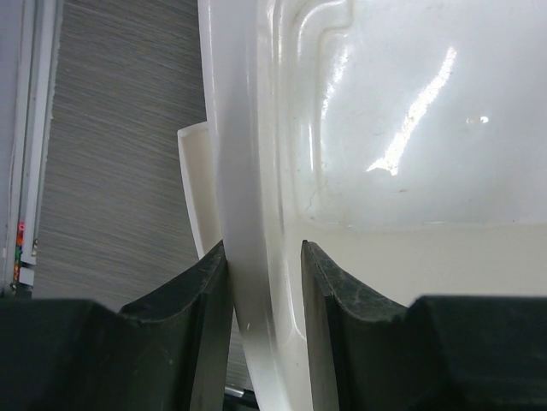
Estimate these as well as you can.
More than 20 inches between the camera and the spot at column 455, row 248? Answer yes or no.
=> no
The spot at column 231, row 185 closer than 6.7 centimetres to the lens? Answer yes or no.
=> no
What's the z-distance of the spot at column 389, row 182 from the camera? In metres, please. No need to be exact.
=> It's roughly 0.27 metres from the lens.
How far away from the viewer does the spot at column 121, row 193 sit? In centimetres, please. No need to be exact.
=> That's 34 centimetres.
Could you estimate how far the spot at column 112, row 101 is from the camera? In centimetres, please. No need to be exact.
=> The spot at column 112, row 101 sits about 32 centimetres away.
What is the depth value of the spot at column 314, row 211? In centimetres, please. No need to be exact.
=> 29 centimetres, roughly.
